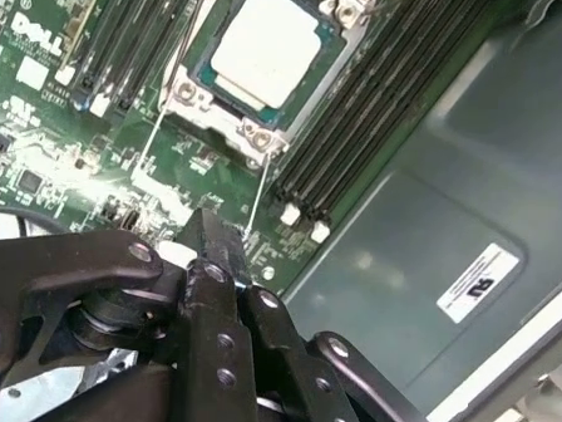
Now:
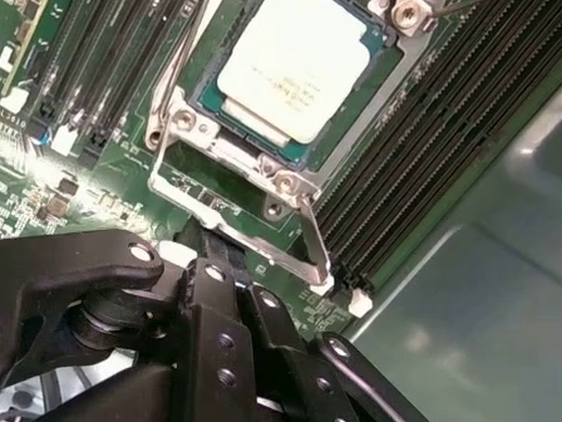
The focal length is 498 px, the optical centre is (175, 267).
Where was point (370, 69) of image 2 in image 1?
[322, 53]
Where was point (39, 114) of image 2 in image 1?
[82, 86]
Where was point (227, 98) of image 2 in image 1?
[218, 74]
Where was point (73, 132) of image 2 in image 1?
[106, 99]
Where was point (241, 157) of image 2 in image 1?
[229, 119]
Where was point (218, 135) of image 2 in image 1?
[212, 102]
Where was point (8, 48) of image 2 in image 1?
[58, 38]
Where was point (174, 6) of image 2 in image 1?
[180, 8]
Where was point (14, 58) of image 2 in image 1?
[63, 45]
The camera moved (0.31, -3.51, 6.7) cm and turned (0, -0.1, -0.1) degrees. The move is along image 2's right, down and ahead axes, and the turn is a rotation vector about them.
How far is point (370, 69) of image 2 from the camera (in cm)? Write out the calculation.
Same point in image 1: (322, 53)
Lens distortion: small
Corrected for the turn = (322, 53) rotated by (0, 0.1, 0.1) degrees = (323, 53)
Parallax in x = 323 − 370 = -47 px
Pixels from centre = 323 − 175 = 148 px
Depth = (focal length × move right − pixels from centre × move ahead) / parallax = (498 × 0.31 − 148 × 6.7) / (-47) = (154.38 − 991.6) / (-47) = -837.22 / (-47) = 17.8 cm
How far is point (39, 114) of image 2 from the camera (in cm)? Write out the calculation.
Same point in image 1: (82, 86)
Lens distortion: small
Corrected for the turn = (82, 86) rotated by (0, 0.1, 0.1) degrees = (83, 86)
Parallax in x = 83 − 39 = 44 px
Pixels from centre = 83 − 175 = -92 px
Depth = (focal length × move right − pixels from centre × move ahead) / parallax = (498 × 0.31 − (-92) × 6.7) / 44 = (154.38 − (-616.4)) / 44 = 770.78 / 44 = 17.5 cm
